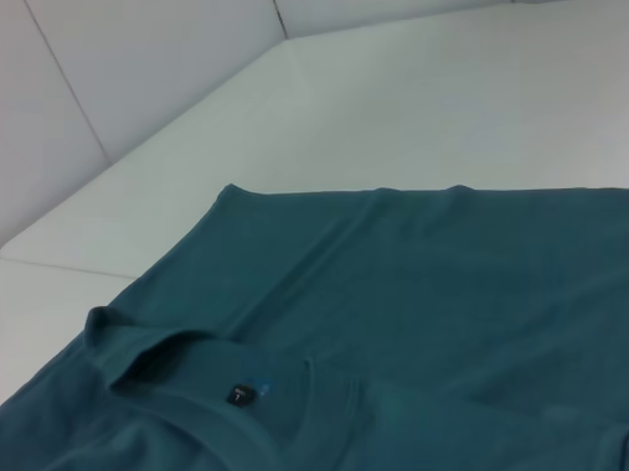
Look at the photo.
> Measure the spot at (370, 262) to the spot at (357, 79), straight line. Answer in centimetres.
42.9 centimeters.
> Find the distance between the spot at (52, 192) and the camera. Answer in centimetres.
93.6 centimeters.
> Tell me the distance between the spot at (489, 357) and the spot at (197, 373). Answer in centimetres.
19.1 centimeters.
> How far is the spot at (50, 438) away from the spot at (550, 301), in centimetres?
34.1 centimeters.
